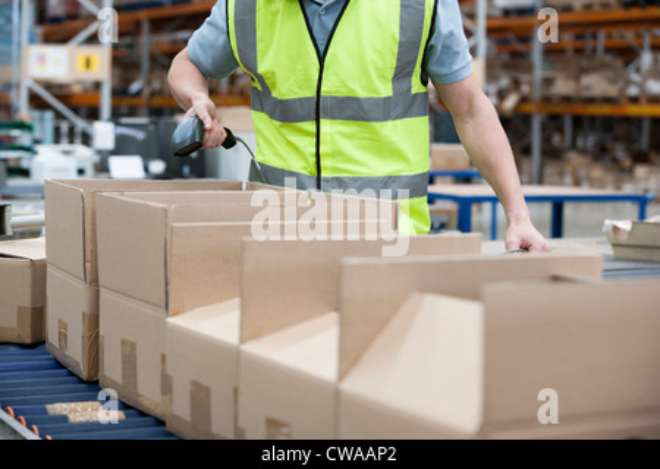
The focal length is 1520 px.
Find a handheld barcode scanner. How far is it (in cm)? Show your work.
Position in the image: (195, 141)
Endpoints: (173, 132), (258, 163)
Span in the image = √((258 - 173)² + (163 - 132)²) = 90 px
Physical span ≈ 17.0 cm
Distance from the camera = focal length × physical span / span in the image = 1520 × 17.0 / 90 = 287.1 cm
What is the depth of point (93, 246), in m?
2.580
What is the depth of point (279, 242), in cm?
214.1
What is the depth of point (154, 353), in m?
2.368
